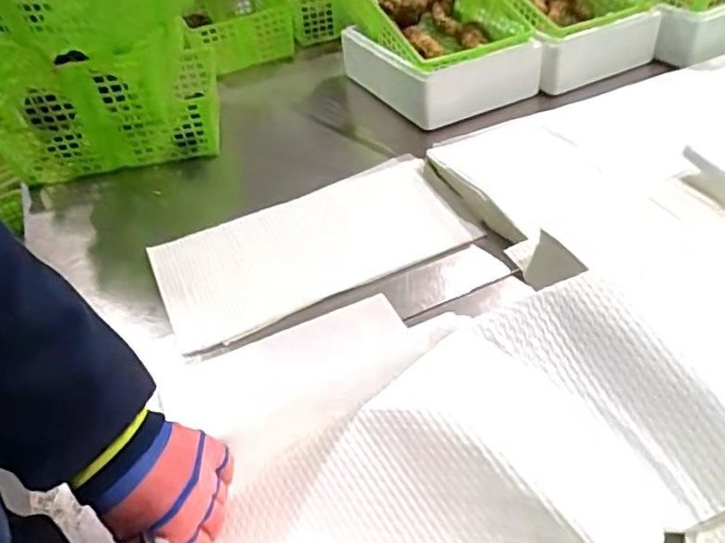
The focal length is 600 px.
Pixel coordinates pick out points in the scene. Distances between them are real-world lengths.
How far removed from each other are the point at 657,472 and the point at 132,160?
840 mm

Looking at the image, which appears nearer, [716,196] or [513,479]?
[513,479]

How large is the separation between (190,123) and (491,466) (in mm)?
704

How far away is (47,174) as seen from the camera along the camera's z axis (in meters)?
0.94

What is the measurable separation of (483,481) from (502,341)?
0.401ft

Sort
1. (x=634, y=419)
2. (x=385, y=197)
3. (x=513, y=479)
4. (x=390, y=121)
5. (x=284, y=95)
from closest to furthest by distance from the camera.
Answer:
(x=513, y=479), (x=634, y=419), (x=385, y=197), (x=390, y=121), (x=284, y=95)

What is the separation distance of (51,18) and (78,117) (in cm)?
13.0

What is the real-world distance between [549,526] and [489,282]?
1.152 ft

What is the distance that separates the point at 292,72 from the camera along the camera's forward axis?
113.3cm

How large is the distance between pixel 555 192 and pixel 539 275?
17.55 inches

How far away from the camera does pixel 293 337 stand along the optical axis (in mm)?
656

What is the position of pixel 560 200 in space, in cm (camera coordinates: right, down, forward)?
(32.2, -11.5, 97.3)

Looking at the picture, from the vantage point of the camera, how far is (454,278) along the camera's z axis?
0.69 meters

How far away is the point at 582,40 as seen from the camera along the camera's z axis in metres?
0.91

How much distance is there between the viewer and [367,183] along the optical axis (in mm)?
849

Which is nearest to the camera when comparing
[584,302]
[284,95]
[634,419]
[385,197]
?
[634,419]

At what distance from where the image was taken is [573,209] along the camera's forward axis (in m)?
0.98

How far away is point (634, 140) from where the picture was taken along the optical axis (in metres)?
0.94

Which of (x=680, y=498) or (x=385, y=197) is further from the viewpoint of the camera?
(x=385, y=197)

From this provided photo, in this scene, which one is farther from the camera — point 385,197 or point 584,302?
point 385,197

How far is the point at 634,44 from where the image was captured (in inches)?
36.99

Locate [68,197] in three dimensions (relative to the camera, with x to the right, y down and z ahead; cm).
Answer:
(-45.5, -11.4, 92.8)

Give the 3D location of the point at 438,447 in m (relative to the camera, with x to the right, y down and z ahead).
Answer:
(0.054, 0.125, 0.426)
